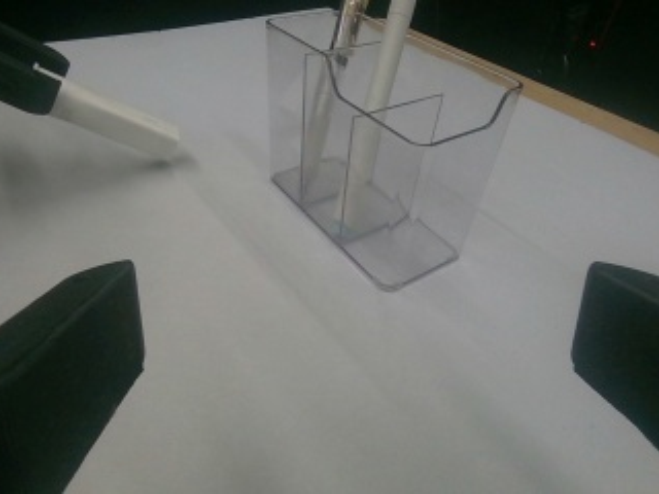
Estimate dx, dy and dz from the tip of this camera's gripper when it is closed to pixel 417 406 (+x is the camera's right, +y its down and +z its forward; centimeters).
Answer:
(3.3, 6.0, 7.7)

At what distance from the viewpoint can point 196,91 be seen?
40.3 cm

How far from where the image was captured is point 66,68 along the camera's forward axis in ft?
0.867

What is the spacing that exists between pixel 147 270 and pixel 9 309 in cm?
6.5

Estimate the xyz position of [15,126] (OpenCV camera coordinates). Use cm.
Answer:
(-24.3, -9.3, 33.2)

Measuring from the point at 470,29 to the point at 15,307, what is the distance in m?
1.594

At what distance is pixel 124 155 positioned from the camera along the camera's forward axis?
0.314 m

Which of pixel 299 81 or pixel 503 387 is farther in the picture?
pixel 299 81

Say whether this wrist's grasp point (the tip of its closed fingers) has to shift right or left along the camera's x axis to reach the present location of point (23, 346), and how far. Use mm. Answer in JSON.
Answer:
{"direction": "left", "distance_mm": 42}

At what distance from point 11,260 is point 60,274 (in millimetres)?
32

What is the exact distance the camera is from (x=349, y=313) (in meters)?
0.224

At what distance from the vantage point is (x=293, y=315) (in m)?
0.219

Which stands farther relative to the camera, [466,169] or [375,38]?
[375,38]

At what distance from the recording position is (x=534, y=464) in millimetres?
176

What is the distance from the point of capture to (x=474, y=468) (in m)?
0.172

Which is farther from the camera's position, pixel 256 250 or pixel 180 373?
pixel 256 250

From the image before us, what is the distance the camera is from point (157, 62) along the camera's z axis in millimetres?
448

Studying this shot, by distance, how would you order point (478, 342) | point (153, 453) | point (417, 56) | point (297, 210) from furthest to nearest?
point (297, 210), point (417, 56), point (478, 342), point (153, 453)

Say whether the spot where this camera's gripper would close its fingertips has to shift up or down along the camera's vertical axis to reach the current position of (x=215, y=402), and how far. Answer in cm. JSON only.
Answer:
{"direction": "down", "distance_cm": 5.8}

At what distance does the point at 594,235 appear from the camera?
0.290m

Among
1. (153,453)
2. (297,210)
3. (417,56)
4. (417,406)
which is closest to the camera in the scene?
(153,453)

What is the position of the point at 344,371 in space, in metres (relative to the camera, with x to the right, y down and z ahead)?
(0.007, 0.055, 0.199)

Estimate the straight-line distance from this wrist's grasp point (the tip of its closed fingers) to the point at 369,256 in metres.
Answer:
0.125

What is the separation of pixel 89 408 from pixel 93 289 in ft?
0.059

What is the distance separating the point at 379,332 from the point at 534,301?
0.088 m

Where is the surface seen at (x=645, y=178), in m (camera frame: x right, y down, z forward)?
(0.238, -0.052, 0.348)

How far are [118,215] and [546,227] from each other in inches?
10.55
